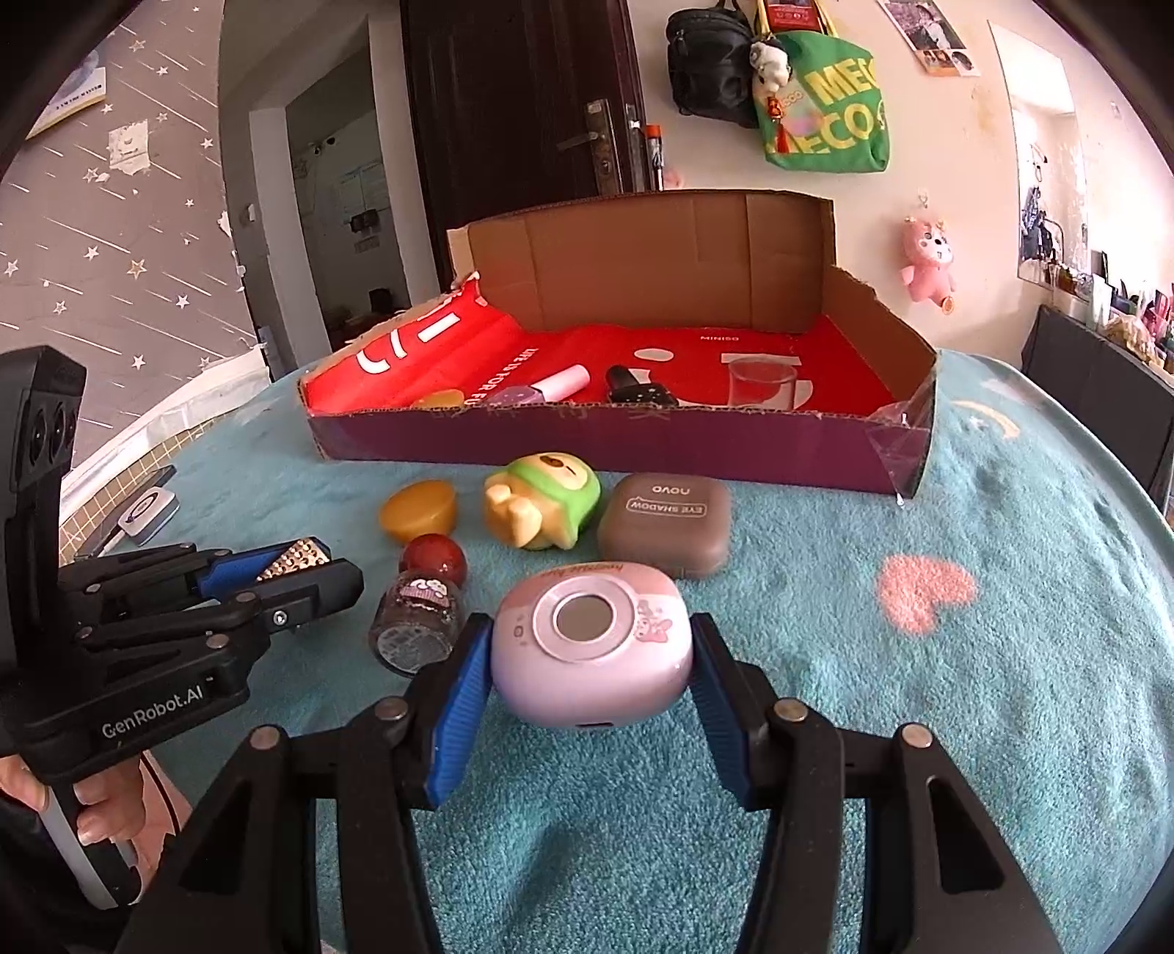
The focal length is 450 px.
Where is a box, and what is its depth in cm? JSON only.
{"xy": [650, 260], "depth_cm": 37.0}
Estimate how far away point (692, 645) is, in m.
0.102
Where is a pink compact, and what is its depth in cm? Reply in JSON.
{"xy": [593, 643], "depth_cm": 9.9}
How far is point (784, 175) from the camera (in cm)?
82.9
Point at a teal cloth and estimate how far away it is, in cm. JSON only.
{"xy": [596, 839], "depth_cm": 8.9}
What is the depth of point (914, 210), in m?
0.732
